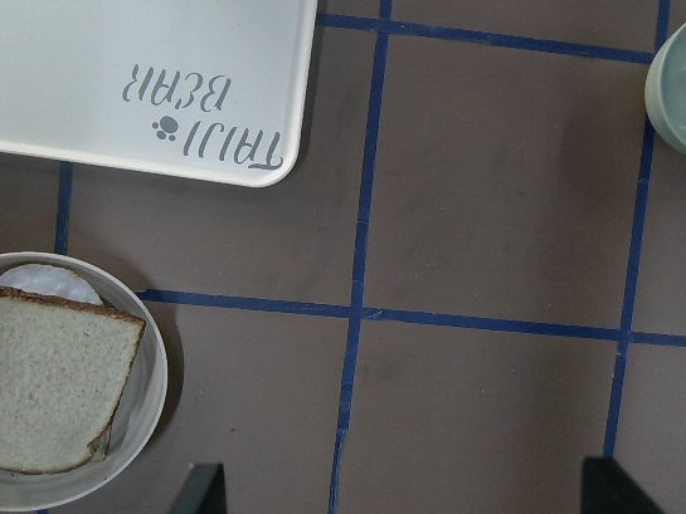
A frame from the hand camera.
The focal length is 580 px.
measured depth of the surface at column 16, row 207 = 19 inches.
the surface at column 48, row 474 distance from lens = 19 inches.
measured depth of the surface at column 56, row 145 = 19 inches.
